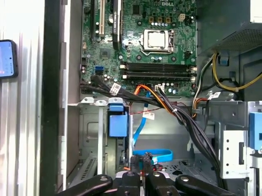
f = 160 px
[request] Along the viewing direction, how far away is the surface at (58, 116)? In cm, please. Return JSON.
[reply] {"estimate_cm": 17.9}
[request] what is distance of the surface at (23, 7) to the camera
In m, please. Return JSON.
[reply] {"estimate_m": 0.347}
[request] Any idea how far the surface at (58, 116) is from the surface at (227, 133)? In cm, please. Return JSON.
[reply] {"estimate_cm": 20.3}
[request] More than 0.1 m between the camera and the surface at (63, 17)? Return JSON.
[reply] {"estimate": true}
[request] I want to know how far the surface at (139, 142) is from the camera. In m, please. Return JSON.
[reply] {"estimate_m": 0.357}
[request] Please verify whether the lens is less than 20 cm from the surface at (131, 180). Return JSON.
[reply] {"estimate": true}
